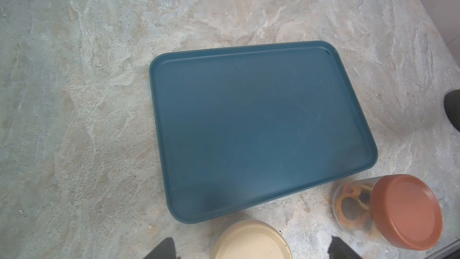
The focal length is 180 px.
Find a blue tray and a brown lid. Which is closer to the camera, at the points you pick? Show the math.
Blue tray: at (264, 130), depth ~ 31.6 cm
Brown lid: at (405, 209), depth ~ 22.9 cm
Depths: 22.9 < 31.6
Answer: brown lid
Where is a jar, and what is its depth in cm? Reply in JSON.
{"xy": [386, 209], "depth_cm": 22.5}
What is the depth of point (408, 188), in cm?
23.6
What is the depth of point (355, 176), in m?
0.334
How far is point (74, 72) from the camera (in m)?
0.284
